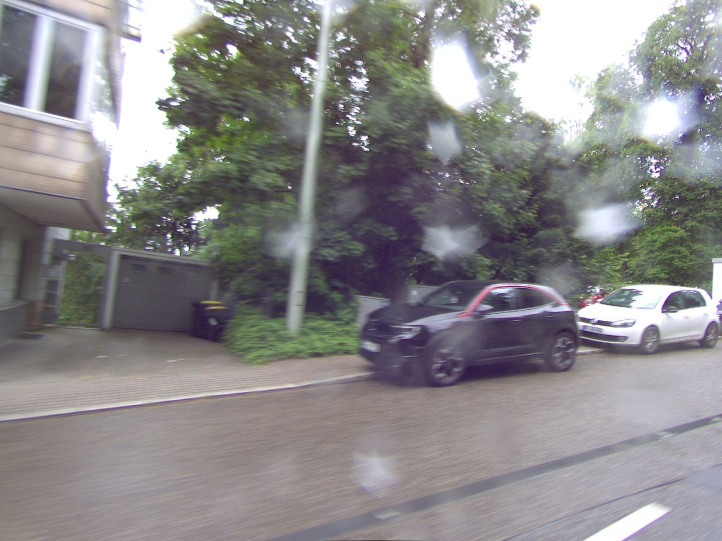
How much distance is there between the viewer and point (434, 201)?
32.3ft

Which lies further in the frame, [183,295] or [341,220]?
[183,295]

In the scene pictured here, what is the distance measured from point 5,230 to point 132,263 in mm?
4607

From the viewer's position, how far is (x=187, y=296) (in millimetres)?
14112

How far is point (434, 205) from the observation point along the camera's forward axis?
9818 mm

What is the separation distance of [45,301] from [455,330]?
11.6m

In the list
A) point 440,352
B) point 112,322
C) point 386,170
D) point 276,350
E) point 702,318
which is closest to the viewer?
point 440,352

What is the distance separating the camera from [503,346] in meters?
7.09

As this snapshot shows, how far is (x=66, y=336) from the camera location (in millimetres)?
10778

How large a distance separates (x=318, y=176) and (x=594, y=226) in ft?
27.2

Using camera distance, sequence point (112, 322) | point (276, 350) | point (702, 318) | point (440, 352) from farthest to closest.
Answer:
point (112, 322)
point (702, 318)
point (276, 350)
point (440, 352)

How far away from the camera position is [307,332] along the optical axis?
30.1 ft

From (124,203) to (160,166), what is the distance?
2492mm

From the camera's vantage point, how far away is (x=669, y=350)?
31.5 ft

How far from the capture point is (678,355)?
907cm

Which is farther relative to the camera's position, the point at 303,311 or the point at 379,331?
the point at 303,311

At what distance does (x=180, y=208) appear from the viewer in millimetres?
11093

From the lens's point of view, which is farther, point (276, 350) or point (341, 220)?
point (341, 220)

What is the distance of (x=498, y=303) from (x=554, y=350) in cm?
123

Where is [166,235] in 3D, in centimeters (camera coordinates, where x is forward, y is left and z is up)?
(2198, 944, 165)

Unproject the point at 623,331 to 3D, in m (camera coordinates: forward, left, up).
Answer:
(9.73, -5.89, -1.31)

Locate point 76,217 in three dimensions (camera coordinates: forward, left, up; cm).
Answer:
(1007, 628, 111)

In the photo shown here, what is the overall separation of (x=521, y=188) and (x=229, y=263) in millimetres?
9448
